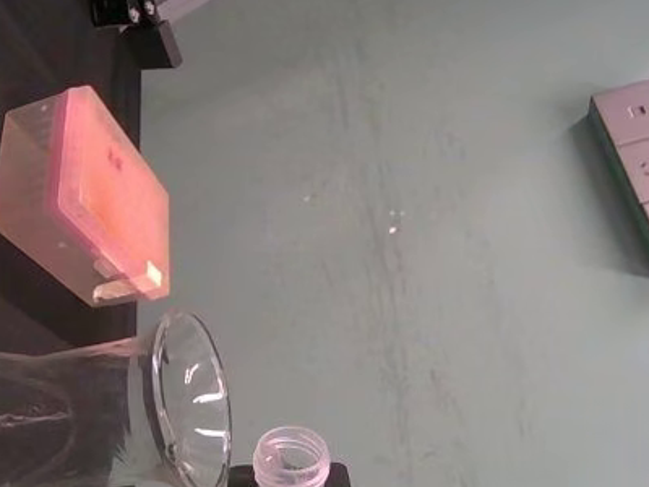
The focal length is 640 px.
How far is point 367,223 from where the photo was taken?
87.8 centimetres

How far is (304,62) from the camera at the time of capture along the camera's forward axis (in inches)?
40.58

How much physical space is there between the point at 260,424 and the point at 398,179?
379 millimetres

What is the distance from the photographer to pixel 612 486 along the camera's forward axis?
0.680m

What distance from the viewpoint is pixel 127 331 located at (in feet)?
1.509

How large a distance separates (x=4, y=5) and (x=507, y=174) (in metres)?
0.662

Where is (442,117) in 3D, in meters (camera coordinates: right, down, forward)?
(0.165, -0.178, 0.933)

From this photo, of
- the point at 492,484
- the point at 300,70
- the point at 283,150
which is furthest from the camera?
the point at 300,70

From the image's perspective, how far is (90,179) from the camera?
1.098 feet

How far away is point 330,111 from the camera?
3.204 ft

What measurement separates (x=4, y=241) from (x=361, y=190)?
617mm

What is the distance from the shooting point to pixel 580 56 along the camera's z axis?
93.9 cm

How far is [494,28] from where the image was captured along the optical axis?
0.990 m

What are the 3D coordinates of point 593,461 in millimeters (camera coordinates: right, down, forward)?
(281, 230, 695)

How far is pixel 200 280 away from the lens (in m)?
0.889

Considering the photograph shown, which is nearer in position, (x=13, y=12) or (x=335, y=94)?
(x=13, y=12)

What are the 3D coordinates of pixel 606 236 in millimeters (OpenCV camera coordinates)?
(339, -8, 811)

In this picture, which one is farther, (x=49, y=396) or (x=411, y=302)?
(x=411, y=302)

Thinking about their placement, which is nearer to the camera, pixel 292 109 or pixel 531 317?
pixel 531 317

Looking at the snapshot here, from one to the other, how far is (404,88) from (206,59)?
0.349m

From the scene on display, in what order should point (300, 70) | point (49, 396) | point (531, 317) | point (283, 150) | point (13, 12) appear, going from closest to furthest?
point (49, 396) < point (13, 12) < point (531, 317) < point (283, 150) < point (300, 70)

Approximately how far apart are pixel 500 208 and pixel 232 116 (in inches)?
17.08

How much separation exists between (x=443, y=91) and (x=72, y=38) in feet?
2.004
